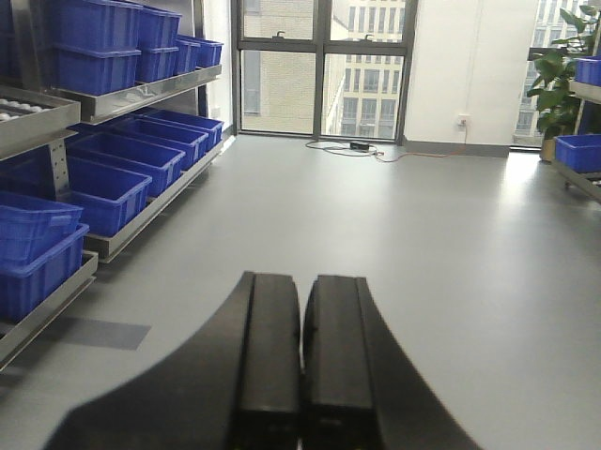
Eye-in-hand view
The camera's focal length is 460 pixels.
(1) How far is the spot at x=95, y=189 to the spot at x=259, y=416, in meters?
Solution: 2.18 metres
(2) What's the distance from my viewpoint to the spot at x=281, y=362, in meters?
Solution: 0.09 metres
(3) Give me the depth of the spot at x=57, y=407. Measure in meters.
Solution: 1.28 metres
